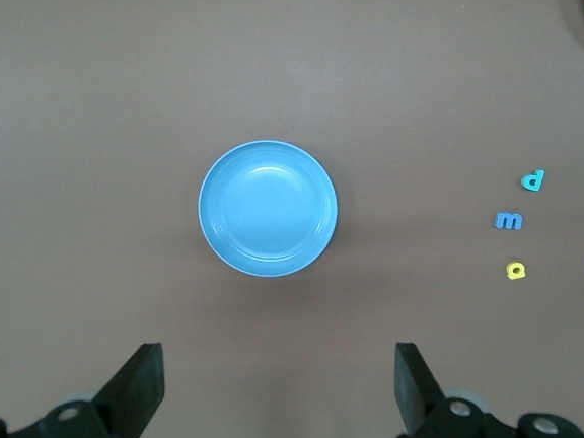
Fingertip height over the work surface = 42.3 centimetres
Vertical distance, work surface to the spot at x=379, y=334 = 0.0 centimetres
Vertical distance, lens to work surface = 57.7 centimetres
